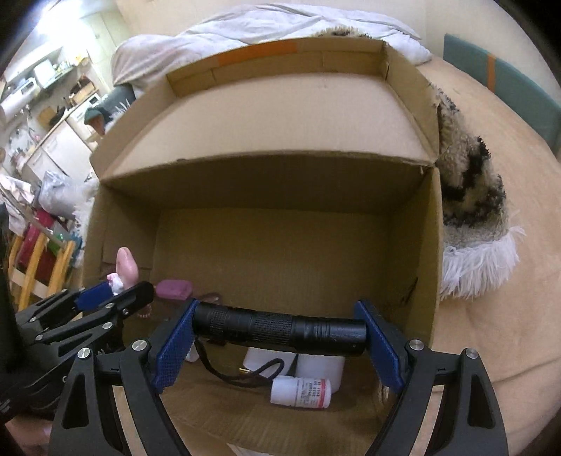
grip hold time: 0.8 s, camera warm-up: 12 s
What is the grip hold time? 0.8 s
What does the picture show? A gripper holds a ribbed black cylindrical object over an open cardboard box with a few small items inside, including white containers and a black cable.
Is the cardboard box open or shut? The cardboard box is open.
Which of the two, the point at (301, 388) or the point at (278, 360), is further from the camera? the point at (278, 360)
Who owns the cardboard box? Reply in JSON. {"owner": null, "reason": "The photo can't show who owns the box."}
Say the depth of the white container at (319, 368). ~163 mm
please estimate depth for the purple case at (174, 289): ~211 mm
